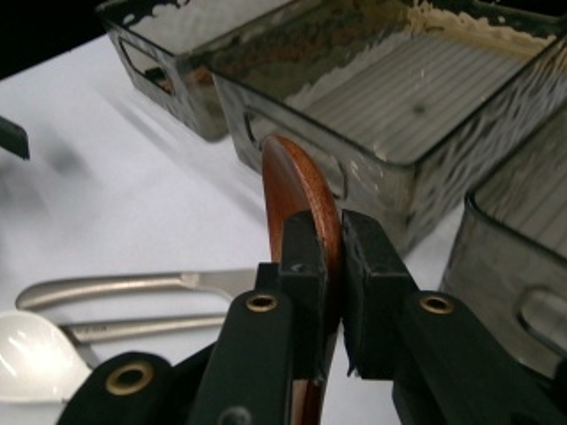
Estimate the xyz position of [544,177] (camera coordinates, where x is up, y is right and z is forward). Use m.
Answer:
(0.021, 0.160, 0.231)

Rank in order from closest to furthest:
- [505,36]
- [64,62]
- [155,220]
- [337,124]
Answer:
1. [155,220]
2. [337,124]
3. [505,36]
4. [64,62]

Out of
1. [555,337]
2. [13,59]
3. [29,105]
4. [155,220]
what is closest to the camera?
[555,337]

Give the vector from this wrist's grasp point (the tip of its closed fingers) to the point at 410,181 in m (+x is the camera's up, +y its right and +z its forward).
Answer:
(0.020, 0.044, 0.053)

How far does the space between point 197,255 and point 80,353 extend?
0.08 meters

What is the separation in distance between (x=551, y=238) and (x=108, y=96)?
396 millimetres

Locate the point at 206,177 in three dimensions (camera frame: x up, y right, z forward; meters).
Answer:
(0.026, -0.057, 0.287)

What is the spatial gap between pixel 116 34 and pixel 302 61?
0.16 m

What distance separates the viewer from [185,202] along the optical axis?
0.27 metres

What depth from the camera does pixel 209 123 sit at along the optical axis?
0.30 meters

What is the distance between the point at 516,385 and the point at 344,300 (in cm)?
3.9

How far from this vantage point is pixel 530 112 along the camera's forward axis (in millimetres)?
239

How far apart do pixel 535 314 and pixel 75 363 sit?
8.26 inches

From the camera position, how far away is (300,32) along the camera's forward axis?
300 mm

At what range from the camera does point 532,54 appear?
12.65 inches

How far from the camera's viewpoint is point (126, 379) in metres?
0.06

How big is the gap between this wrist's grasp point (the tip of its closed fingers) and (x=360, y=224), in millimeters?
22

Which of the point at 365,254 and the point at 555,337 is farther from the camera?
the point at 555,337

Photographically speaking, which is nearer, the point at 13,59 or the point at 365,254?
the point at 365,254

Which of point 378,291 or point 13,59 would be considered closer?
point 378,291

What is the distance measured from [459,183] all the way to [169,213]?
18.8cm

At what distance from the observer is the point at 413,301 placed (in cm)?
6.8

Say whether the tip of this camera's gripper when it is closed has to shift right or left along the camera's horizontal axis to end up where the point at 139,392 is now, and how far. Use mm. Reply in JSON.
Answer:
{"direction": "left", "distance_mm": 30}

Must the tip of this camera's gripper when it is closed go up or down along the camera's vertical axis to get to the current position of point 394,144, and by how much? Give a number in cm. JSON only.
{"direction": "up", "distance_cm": 5.6}

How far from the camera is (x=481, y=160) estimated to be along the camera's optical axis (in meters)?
0.22

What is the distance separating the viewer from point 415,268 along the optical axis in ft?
0.69

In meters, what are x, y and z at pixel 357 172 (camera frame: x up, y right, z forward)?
(0.019, 0.035, 0.182)
